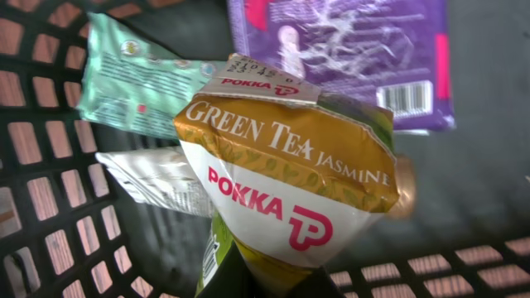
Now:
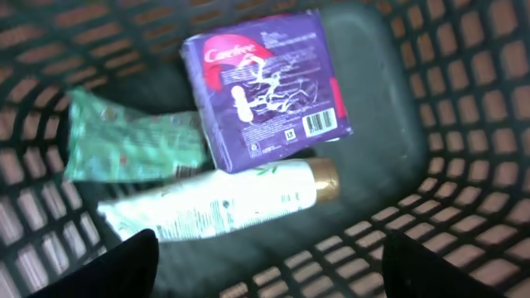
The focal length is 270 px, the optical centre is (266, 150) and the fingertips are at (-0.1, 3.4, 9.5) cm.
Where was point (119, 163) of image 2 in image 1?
[137, 110]
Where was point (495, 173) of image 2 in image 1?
out of view
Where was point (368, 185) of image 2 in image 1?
[461, 207]
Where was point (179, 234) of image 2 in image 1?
[189, 207]
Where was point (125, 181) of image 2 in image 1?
[141, 133]
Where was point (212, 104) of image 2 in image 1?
[250, 47]
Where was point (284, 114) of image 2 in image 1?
[351, 78]
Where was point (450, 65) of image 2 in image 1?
out of view
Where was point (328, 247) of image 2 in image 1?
[378, 279]
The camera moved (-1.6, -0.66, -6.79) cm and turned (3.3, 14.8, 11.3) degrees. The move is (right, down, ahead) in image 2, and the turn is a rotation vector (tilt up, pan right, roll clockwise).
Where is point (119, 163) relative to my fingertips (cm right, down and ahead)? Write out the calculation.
Same point in image 1: (137, 110)
Lens distortion: small
Without the rotation = (137, 110) rotated by (-3.3, -14.8, -11.3) degrees = (33, 158)
Disparity in x = 33 - 119 = -86 px
Pixels from centre = 33 - 266 = -233 px
Depth = (focal length × move right - pixels from centre × move ahead) / disparity = (270 × (-1.6) - (-233) × (-6.79)) / (-86) = (-432 - 1582.07) / (-86) = -2014.07 / (-86) = 23.4 cm
Right of the camera = (x - centre x) × depth / focal length = (119 - 266) × 23.4 / 270 = -12.7 cm
Down from the camera = (y - centre y) × depth / focal length = (163 - 150) × 23.4 / 270 = 1.1 cm
From the fingertips = (right, down, depth) - fingertips = (-12.7, 1.1, 23.4) - (-0.1, 3.4, 9.5) = (-12.6, -2.3, 13.9) cm
If I closed now, would that point be between the fingertips? no
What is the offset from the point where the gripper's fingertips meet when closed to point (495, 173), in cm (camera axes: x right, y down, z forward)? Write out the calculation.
Same point in image 1: out of view, so can't triangulate
Depth by eye ≈ 24.6 cm
Right of the camera ≈ 21.2 cm
Down from the camera ≈ 2.1 cm
From the fingertips = (right, down, depth) - fingertips = (21.2, 2.1, 24.6) - (-0.1, 3.4, 9.5) = (21.3, -1.3, 15.1) cm
If I closed now, would that point be between the fingertips? no
